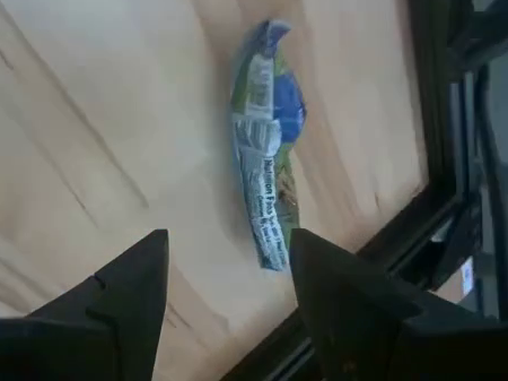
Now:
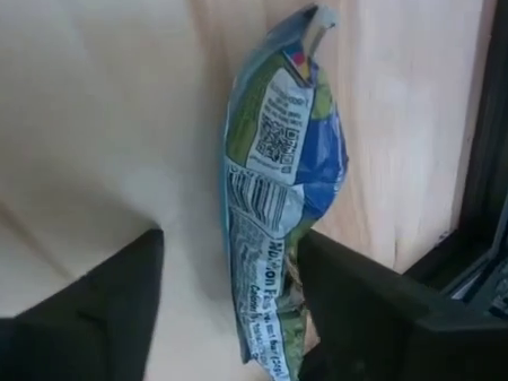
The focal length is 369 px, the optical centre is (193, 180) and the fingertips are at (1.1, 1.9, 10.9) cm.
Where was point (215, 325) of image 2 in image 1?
[240, 251]
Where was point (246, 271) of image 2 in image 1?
[254, 188]
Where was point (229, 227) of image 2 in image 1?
[240, 162]
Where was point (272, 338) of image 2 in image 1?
[277, 239]
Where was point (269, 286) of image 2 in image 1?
[268, 194]
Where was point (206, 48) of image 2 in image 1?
[207, 37]
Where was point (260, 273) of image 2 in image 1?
[262, 185]
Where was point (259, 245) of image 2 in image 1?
[259, 167]
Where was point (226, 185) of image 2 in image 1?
[234, 133]
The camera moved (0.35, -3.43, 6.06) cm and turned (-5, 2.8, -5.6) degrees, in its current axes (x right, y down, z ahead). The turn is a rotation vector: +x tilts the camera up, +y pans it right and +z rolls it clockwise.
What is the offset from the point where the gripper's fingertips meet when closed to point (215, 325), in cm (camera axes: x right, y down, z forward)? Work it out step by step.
In image 1: (240, 251)
Lens distortion: small
Without the rotation = (240, 251) rotated by (5, -2.8, 5.6) degrees = (216, 221)
Disparity in y = 221 - 325 = -104 px
Pixels from centre = 221 - 180 = 41 px
Depth = (focal length * move down - pixels from centre * move ahead) / disparity = (369 * (-3.43) - 41 * 6.06) / (-104) = (-1265.67 - 248.46) / (-104) = -1514.13 / (-104) = 14.6 cm
Right of the camera = (x - centre x) * depth / focal length = (215 - 193) * 14.6 / 369 = 0.9 cm
Down from the camera = (y - centre y) * depth / focal length = (325 - 180) * 14.6 / 369 = 5.7 cm
Offset = (right, down, depth) - fingertips = (0.9, 5.7, 14.6) - (1.1, 1.9, 10.9) = (-0.2, 3.8, 3.7) cm
Would closing now pinch that exact spot? no
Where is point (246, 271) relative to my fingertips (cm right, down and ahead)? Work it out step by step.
In image 1: (254, 188)
Lens distortion: small
Without the rotation = (254, 188) rotated by (5, -2.8, 5.6) degrees = (236, 161)
Disparity in y = 161 - 271 = -110 px
Pixels from centre = 161 - 180 = -19 px
Depth = (focal length * move down - pixels from centre * move ahead) / disparity = (369 * (-3.43) - (-19) * 6.06) / (-110) = (-1265.67 - (-115.14)) / (-110) = -1150.53 / (-110) = 10.5 cm
Right of the camera = (x - centre x) * depth / focal length = (246 - 193) * 10.5 / 369 = 1.5 cm
Down from the camera = (y - centre y) * depth / focal length = (271 - 180) * 10.5 / 369 = 2.6 cm
Offset = (right, down, depth) - fingertips = (1.5, 2.6, 10.5) - (1.1, 1.9, 10.9) = (0.4, 0.7, -0.4) cm
Would closing now pinch that exact spot? yes
